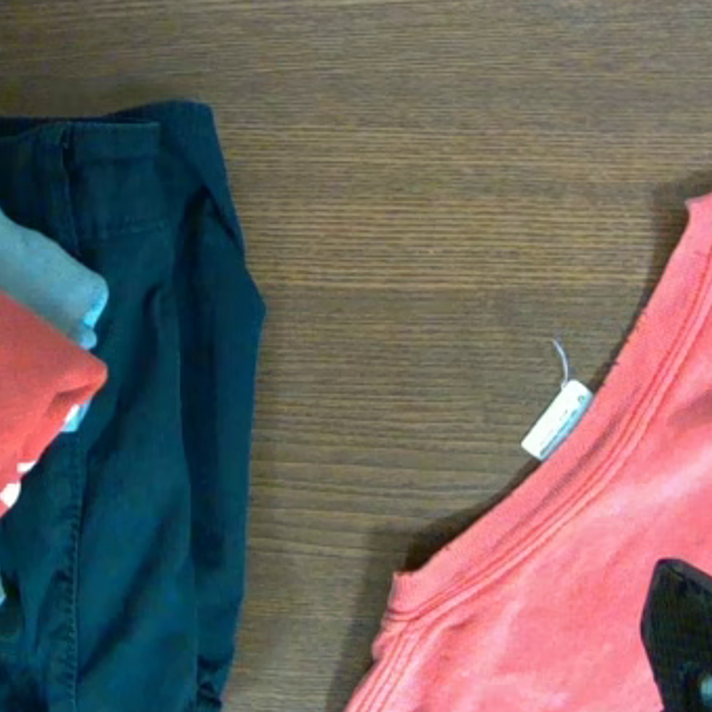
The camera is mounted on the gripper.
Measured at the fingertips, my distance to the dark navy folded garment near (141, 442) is 15.5 centimeters.
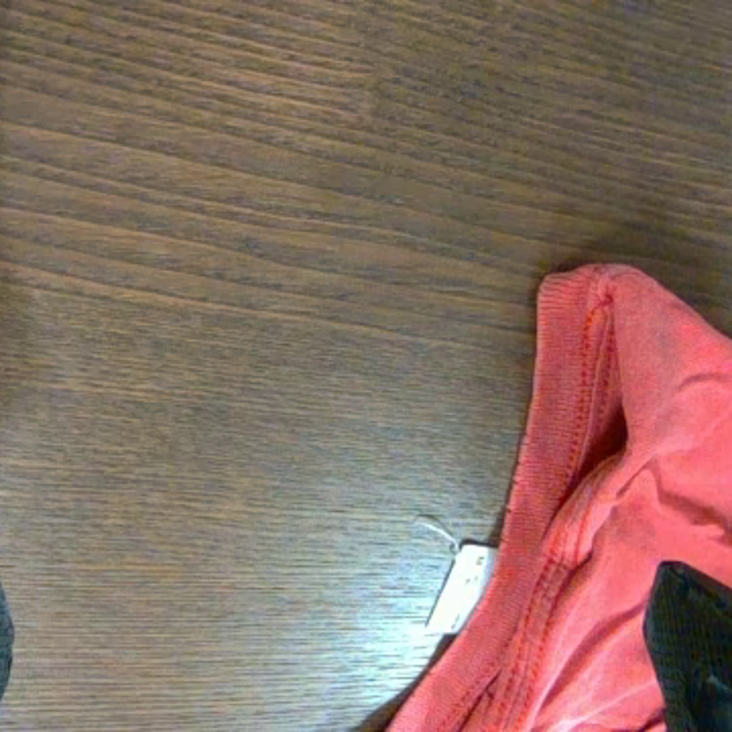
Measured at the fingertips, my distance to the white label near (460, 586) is 11.9 centimeters.
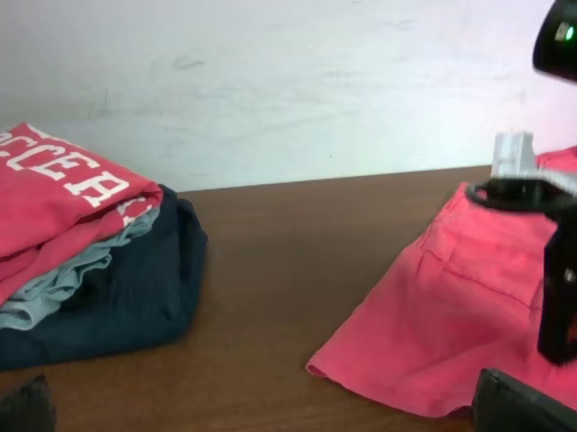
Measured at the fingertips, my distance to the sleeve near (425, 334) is 28.1 centimeters.
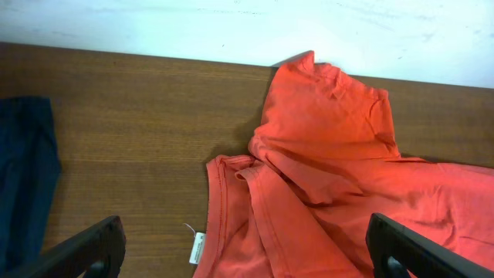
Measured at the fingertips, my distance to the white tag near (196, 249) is 20.4 centimeters.
